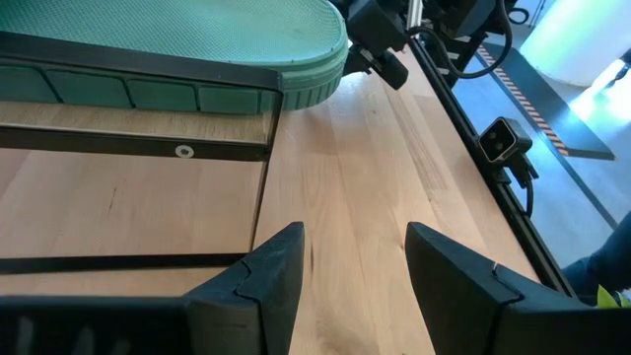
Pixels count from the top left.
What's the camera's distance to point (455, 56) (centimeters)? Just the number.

77.8

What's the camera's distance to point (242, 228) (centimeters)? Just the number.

27.9

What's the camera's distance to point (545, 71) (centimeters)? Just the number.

259.0

